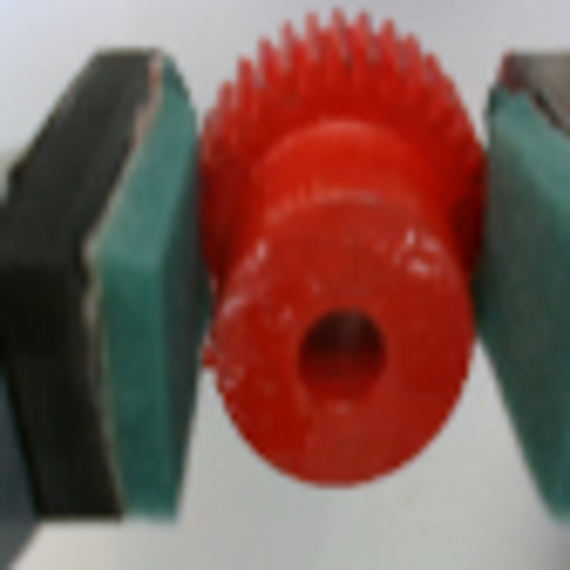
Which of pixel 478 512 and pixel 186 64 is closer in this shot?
pixel 186 64

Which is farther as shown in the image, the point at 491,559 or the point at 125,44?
the point at 491,559

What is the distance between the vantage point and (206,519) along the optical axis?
31.9cm

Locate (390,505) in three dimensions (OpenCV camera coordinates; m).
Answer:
(0.068, 0.147, 0.323)

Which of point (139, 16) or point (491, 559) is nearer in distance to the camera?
point (139, 16)

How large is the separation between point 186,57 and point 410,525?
328 mm

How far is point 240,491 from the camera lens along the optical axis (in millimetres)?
314

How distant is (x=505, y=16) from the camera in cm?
25.7

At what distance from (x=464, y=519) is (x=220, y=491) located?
17.7 centimetres

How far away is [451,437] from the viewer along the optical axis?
308 millimetres

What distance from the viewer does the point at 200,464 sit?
0.989 ft

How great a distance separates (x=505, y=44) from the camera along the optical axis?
26.1 cm

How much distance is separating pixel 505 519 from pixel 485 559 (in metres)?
0.04

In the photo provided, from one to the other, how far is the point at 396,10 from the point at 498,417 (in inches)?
9.87

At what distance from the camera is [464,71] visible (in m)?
0.26

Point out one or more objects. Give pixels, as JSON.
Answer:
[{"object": "red gear", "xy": [335, 288]}]

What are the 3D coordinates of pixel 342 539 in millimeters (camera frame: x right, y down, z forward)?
(38, 176, 333)

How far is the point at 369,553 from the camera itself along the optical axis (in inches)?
13.42
